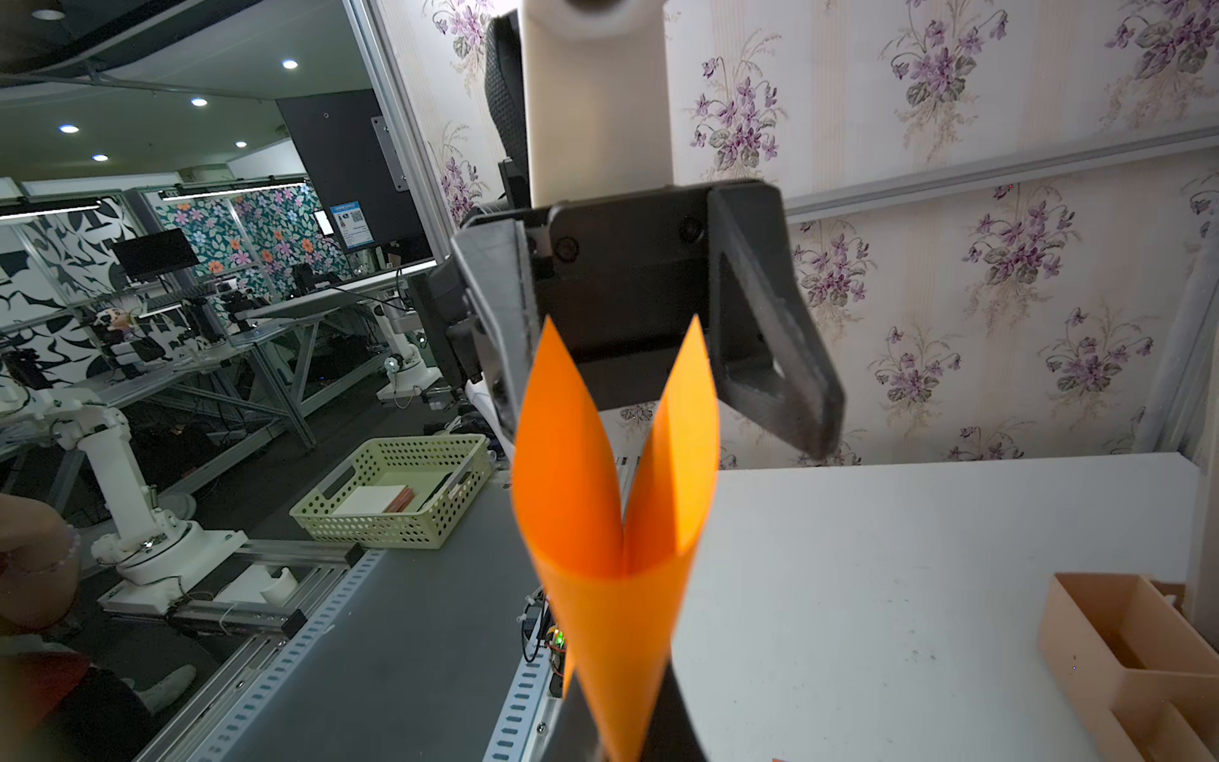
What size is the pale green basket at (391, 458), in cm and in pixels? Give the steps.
True size ≈ 31.6 cm
Opposite edges: (310, 491), (479, 491)
Size in the image = 479 - 310 = 169 px
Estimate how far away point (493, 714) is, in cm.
47.4
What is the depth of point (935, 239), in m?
0.586
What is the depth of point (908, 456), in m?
0.726
